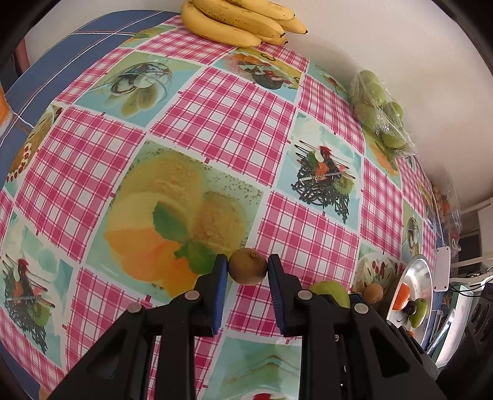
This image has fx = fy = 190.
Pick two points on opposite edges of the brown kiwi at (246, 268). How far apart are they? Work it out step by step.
True size ≈ 2.5 cm
Opposite edges: (244, 284), (250, 248)
Size in the image = √((250 − 244)² + (284 − 248)²) = 36 px
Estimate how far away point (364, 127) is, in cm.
26.6
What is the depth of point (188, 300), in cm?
7.5
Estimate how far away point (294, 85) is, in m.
0.223
